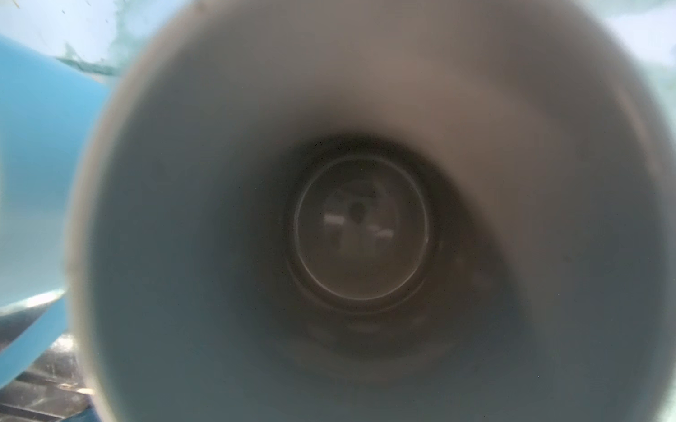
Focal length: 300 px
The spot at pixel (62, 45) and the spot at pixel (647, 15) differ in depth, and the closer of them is the spot at pixel (647, 15).
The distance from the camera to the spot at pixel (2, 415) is 19.4 centimeters.
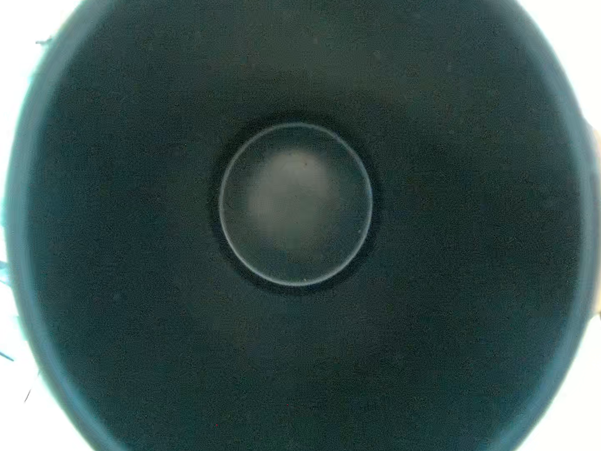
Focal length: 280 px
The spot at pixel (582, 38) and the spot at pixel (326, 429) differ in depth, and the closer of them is the spot at pixel (326, 429).
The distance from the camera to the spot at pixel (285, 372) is 8.6 centimeters.
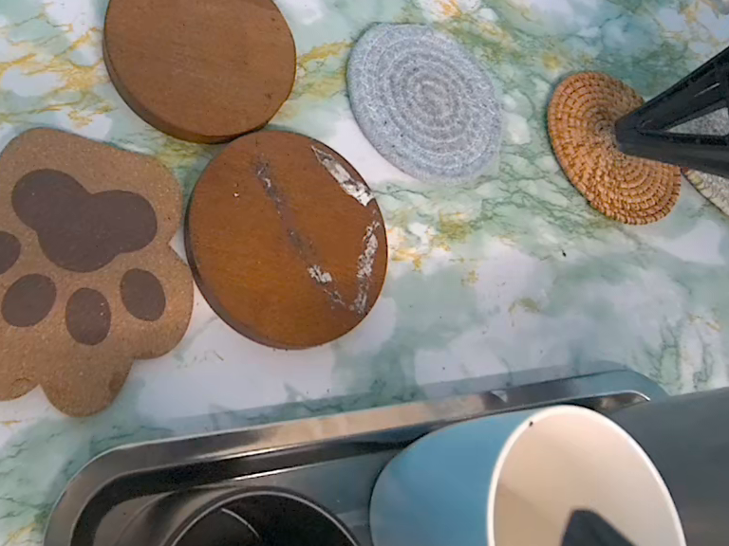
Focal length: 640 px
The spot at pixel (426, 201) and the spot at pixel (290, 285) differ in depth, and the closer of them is the spot at pixel (290, 285).
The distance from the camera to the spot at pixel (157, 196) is 30.3 centimeters.
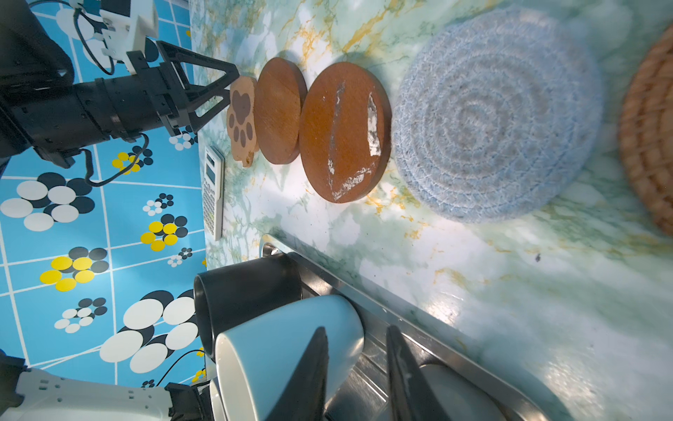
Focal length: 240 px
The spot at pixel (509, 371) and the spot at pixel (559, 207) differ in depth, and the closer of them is the spot at pixel (559, 207).
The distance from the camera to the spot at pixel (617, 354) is 10.5 centimeters.
